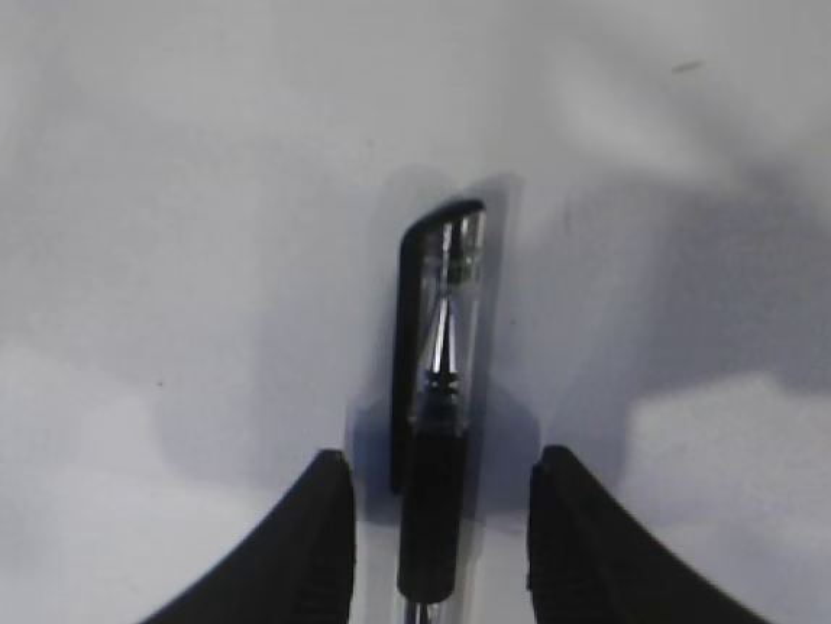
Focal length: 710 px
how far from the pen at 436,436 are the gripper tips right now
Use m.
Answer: 0.008 m.
